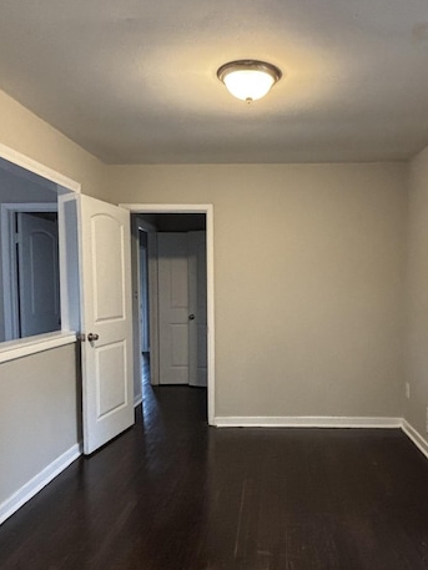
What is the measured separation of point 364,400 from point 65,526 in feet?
9.03

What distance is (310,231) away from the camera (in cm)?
425

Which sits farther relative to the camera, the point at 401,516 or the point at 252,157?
the point at 252,157

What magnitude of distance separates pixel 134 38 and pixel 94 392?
8.26 feet

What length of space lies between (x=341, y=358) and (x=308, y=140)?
1948 millimetres

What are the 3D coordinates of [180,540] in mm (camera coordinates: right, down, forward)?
(-170, 1343, 2383)

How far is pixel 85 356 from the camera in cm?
361

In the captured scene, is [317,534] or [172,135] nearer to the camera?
[317,534]

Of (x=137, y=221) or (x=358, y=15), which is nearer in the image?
(x=358, y=15)

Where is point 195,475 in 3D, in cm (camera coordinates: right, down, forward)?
(-12, 135, 322)

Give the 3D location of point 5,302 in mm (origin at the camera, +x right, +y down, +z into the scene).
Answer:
(-1848, 179, 4398)

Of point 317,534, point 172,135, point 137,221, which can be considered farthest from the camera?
point 137,221

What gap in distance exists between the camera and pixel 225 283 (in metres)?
4.36

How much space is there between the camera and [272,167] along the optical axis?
169 inches

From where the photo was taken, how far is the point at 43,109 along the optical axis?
308 centimetres

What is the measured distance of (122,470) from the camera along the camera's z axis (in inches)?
132

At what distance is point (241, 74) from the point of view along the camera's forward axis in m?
2.32

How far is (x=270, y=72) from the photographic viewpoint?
239 centimetres

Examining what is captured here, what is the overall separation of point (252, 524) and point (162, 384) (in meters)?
3.80

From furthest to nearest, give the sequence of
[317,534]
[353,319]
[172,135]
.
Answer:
1. [353,319]
2. [172,135]
3. [317,534]

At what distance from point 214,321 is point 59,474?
5.94 feet

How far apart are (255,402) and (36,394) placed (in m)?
2.00

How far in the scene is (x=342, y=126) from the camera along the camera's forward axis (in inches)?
128
